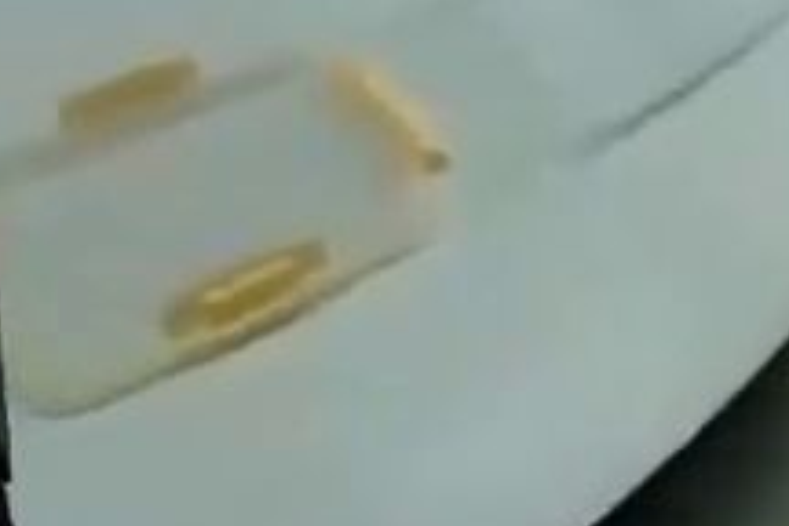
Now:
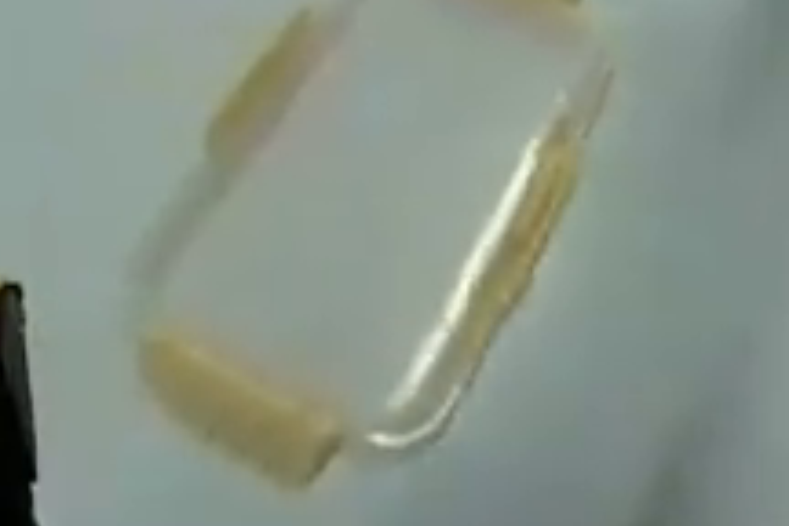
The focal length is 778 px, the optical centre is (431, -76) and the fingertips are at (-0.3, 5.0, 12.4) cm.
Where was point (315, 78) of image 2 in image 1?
[180, 126]
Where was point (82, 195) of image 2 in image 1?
out of view
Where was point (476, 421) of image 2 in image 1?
[126, 423]
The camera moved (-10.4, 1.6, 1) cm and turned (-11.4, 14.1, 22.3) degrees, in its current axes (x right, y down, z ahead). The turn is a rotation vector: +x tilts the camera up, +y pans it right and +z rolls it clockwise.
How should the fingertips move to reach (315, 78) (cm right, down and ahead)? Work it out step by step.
In image 1: (180, 126)
Lens distortion: noticeable, but triangulation still works here
Corrected for the turn = (180, 126) rotated by (11.4, -14.1, -22.3) degrees = (44, 104)
Disparity in x = 44 − 315 = -271 px
Pixels from centre = 44 − 431 = -387 px
Depth = (focal length × move right − pixels from centre × move ahead) / disparity = (778 × (-10.4) − (-387) × 1) / (-271) = (-8091.2 − (-387)) / (-271) = -7704.2 / (-271) = 28.4 cm
Right of the camera = (x − centre x) × depth / focal length = (315 − 431) × 28.4 / 778 = -4.2 cm
Down from the camera = (y − centre y) × depth / focal length = (78 − (-76)) × 28.4 / 778 = 5.6 cm
Offset = (right, down, depth) − fingertips = (-4.2, 5.6, 28.4) − (-0.3, 5.0, 12.4) = (-3.9, 0.6, 16.0) cm
Would the fingertips close on that exact spot? no
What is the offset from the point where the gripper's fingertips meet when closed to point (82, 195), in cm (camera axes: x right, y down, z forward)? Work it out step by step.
In image 1: out of view, so can't triangulate
Estimated depth ≈ 23.8 cm
Right of the camera ≈ -12.1 cm
Down from the camera ≈ 9.4 cm
Offset = (right, down, depth) − fingertips = (-12.1, 9.4, 23.8) − (-0.3, 5.0, 12.4) = (-11.8, 4.4, 11.4) cm
Would the fingertips close on that exact spot? no
